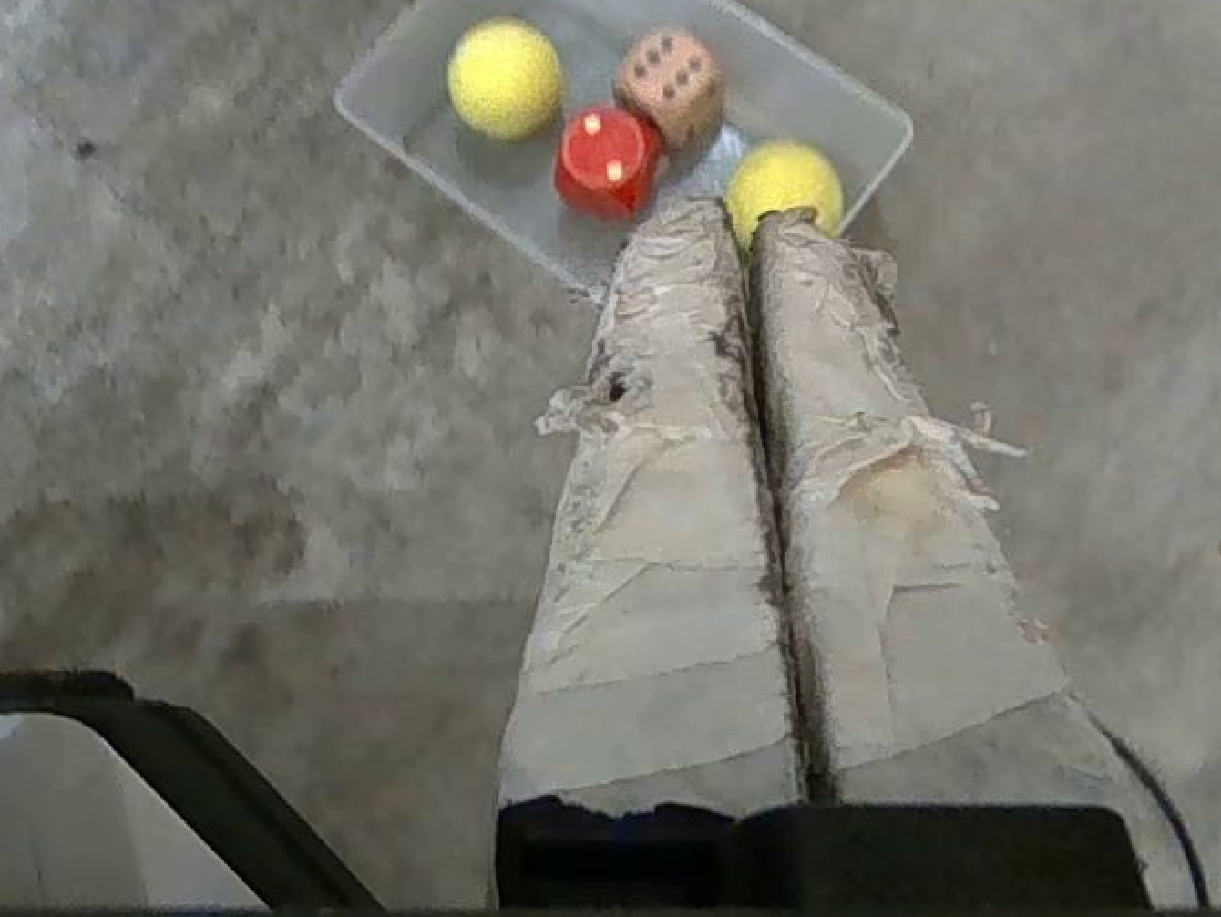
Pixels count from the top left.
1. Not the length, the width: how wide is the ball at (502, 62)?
6.6 cm
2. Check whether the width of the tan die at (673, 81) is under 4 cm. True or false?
false
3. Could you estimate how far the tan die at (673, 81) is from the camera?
64.6 cm
